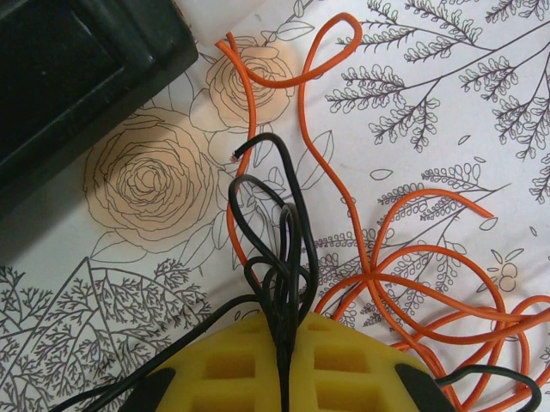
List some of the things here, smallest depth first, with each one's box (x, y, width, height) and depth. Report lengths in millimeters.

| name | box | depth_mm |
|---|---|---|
| black plastic box | [0, 0, 198, 218] | 63 |
| orange cable | [217, 13, 333, 399] | 98 |

